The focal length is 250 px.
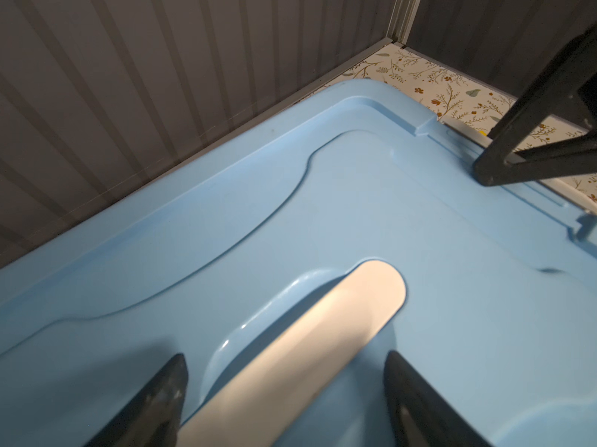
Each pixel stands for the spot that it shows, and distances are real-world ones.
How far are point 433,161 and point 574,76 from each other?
6.2cm

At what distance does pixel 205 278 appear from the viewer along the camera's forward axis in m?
0.116

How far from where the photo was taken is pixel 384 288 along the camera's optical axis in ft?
0.380

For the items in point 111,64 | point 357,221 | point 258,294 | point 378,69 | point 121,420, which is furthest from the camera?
point 378,69

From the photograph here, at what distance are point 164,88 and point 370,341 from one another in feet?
1.239

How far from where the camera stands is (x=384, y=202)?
0.466ft

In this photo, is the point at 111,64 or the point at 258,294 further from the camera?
the point at 111,64

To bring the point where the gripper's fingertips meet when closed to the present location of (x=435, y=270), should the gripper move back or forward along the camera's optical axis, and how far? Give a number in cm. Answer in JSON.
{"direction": "forward", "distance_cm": 3.0}

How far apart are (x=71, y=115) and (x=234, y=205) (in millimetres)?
284

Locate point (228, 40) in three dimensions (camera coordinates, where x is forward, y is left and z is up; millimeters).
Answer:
(354, 101, 245)

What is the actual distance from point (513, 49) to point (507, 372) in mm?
644

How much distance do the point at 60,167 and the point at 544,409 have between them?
45.6 centimetres

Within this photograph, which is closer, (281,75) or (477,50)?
(281,75)

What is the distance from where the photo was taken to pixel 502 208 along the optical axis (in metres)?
0.146

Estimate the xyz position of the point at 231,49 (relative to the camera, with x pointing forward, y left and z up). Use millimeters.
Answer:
(367, 99, 241)

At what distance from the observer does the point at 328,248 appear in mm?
127

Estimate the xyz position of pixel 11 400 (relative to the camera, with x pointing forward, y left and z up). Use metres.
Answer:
(0.091, 0.111, -0.064)

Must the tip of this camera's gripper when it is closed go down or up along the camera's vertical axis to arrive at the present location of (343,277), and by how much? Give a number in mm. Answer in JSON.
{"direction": "up", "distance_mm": 27}

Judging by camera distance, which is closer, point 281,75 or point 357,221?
point 357,221

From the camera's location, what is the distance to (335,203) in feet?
0.459

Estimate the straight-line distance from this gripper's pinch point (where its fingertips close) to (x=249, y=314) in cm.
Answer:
2.5

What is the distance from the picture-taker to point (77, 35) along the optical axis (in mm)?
241

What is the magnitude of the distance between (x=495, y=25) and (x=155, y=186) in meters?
0.683

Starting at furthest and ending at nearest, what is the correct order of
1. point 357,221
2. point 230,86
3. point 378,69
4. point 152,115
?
point 378,69 → point 230,86 → point 152,115 → point 357,221

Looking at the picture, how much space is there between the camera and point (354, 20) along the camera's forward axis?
517 mm

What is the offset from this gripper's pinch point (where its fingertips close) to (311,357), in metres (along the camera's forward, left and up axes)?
(0.006, -0.011, 0.001)

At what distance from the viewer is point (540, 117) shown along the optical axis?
0.128 metres
